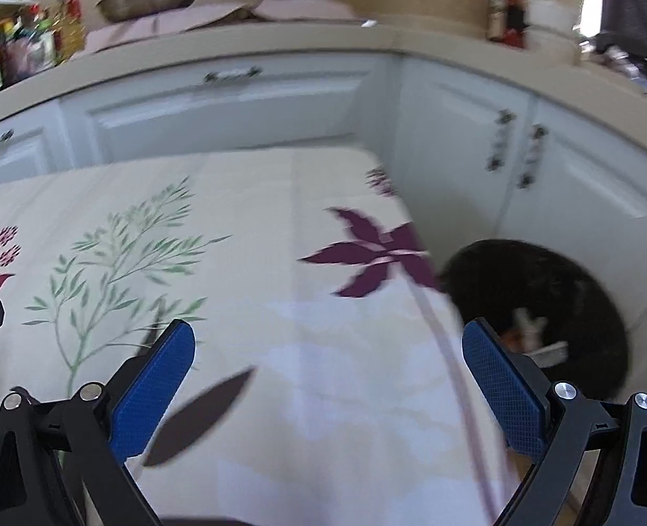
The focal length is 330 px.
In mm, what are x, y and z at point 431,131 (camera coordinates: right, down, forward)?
(248, -297, 677)

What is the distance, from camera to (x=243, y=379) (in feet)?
0.59

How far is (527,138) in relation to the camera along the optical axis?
0.44 meters

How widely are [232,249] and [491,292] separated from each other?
0.35 metres

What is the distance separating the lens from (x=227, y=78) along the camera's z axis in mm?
558

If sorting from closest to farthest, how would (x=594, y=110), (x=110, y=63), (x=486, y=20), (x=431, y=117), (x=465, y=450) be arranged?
(x=465, y=450), (x=594, y=110), (x=110, y=63), (x=431, y=117), (x=486, y=20)

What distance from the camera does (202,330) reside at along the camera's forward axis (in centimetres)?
20.6

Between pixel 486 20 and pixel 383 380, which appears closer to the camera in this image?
pixel 383 380

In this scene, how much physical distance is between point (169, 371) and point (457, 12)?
41.48 inches

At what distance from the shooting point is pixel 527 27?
0.62 meters

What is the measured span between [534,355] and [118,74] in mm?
838

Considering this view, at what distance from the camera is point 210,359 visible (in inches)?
7.46

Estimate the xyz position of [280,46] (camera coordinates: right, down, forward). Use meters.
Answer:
(-0.090, -0.438, 0.554)

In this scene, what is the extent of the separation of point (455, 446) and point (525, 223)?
19.33 inches

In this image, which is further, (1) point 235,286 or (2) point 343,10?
(2) point 343,10

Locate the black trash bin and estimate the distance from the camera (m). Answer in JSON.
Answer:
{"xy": [588, 292], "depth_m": 0.339}

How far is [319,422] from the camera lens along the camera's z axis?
6.40 inches

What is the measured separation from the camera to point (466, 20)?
2.318 ft
